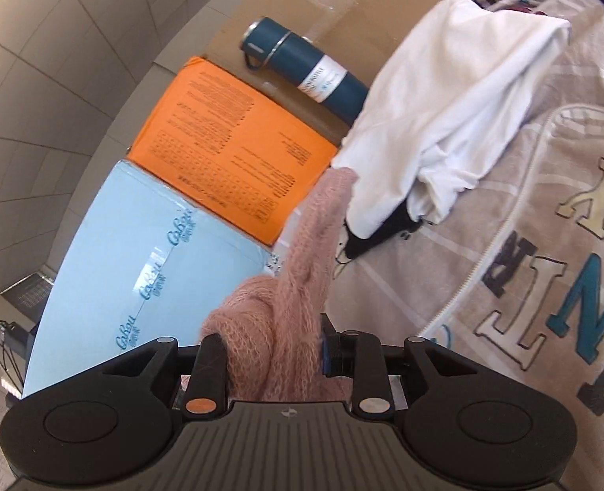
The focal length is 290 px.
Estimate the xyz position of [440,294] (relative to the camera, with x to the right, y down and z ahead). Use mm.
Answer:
(75, 26, 145)

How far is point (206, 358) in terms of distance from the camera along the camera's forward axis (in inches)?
2.99

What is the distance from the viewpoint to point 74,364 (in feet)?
1.048

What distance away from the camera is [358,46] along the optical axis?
0.403m

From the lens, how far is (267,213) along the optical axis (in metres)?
0.469

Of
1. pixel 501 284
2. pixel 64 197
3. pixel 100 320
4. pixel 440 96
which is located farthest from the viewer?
pixel 64 197

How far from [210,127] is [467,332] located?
1.390 ft

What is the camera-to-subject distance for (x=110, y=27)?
5.665 ft

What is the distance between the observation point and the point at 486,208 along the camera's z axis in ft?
0.476

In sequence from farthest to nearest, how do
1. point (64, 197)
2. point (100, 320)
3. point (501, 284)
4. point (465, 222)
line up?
point (64, 197) → point (100, 320) → point (465, 222) → point (501, 284)

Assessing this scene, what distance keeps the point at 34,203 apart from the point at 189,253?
3414 millimetres

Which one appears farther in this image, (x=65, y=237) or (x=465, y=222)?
(x=65, y=237)

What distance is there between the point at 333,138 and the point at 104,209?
1.186ft

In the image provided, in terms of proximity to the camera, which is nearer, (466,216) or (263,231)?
(466,216)

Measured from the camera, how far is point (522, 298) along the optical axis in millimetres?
101

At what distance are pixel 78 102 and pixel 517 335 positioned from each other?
11.391 ft

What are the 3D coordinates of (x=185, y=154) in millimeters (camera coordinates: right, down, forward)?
(-178, -140, 415)

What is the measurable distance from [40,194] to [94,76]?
4.749ft

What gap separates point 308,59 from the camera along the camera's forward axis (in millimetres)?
337

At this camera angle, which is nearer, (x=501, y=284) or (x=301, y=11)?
(x=501, y=284)

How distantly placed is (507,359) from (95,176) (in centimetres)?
442.8

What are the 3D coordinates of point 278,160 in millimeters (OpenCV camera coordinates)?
(-36, -133, 445)

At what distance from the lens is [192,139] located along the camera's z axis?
41.0cm
